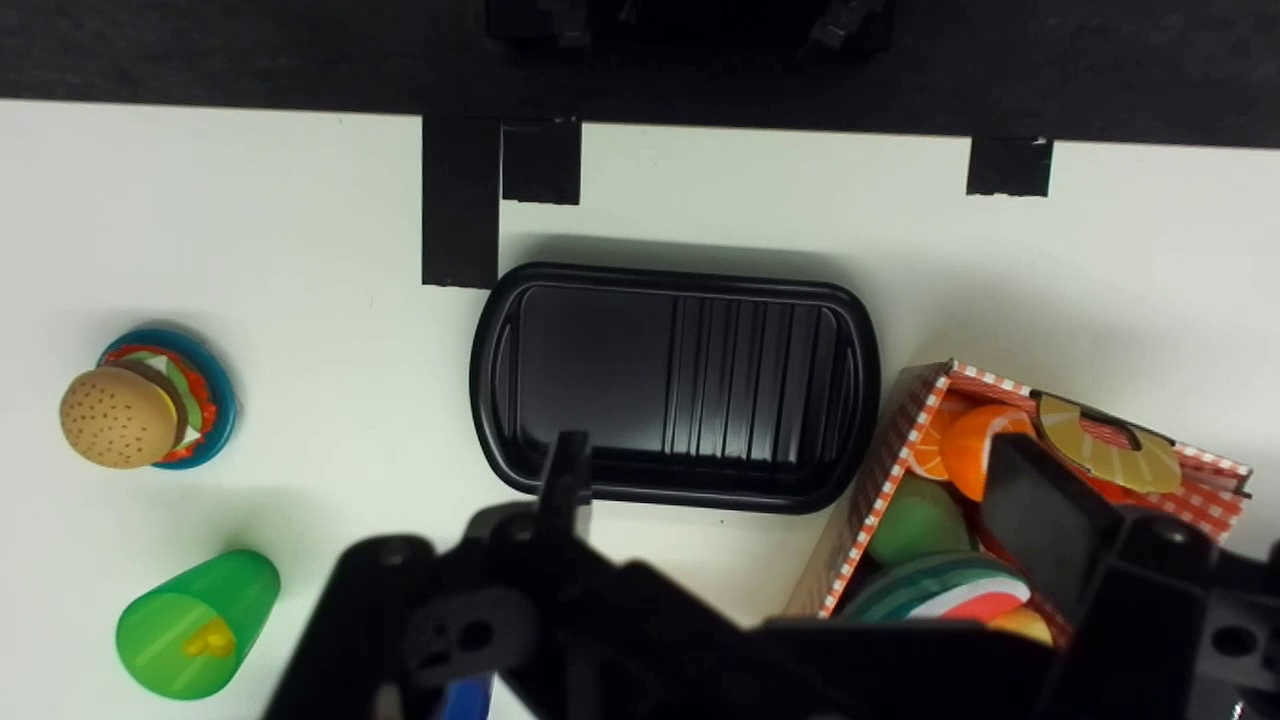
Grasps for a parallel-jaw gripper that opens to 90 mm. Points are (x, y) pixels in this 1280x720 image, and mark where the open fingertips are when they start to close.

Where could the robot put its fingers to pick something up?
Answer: [[97, 349], [163, 474]]

